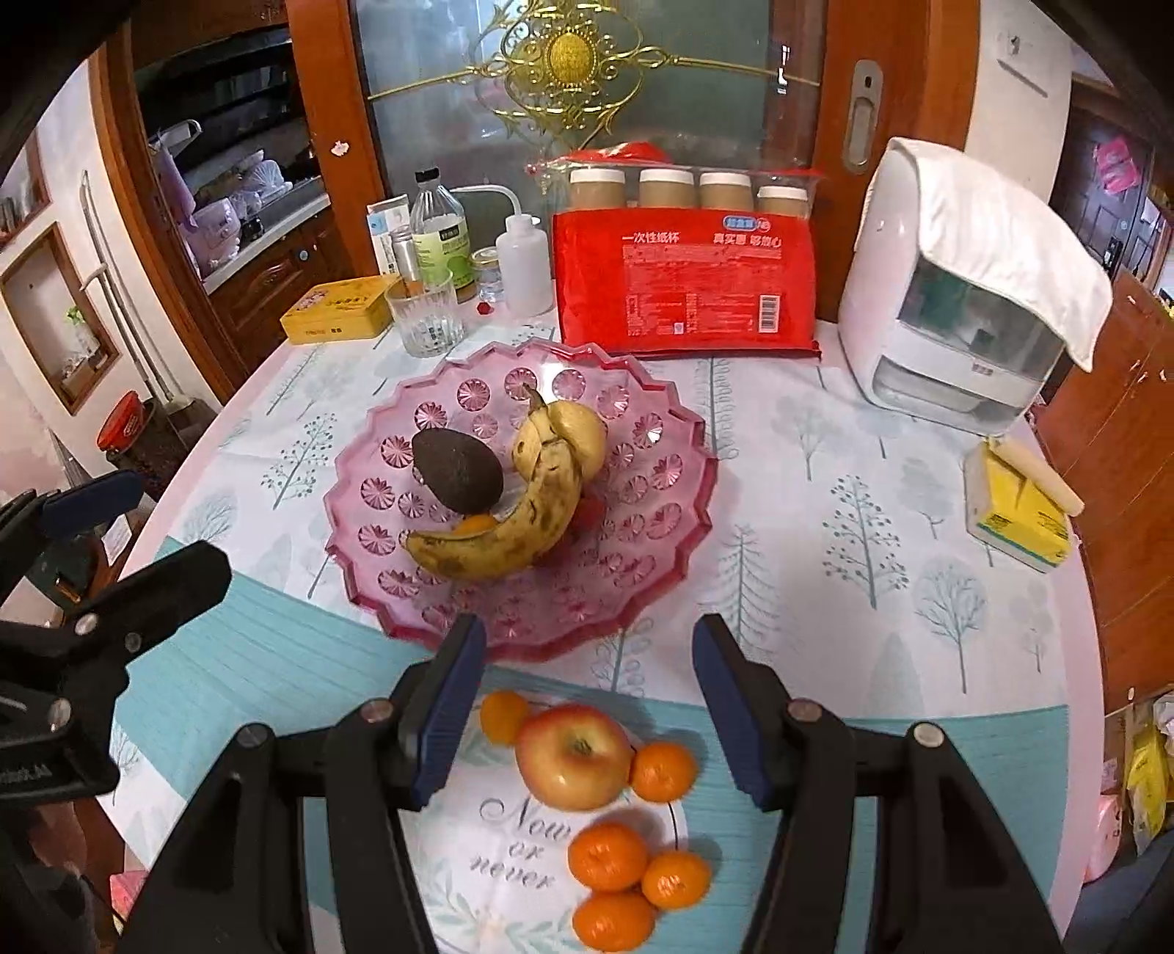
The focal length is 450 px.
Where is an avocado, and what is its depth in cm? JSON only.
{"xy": [456, 470], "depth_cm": 31.7}
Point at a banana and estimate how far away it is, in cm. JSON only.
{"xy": [541, 524], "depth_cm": 27.6}
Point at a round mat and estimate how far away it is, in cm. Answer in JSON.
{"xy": [469, 881], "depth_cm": 19.9}
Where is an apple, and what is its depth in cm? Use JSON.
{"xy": [573, 756], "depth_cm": 20.3}
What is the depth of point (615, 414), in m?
0.362
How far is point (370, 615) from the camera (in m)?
0.307
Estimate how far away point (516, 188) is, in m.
0.509
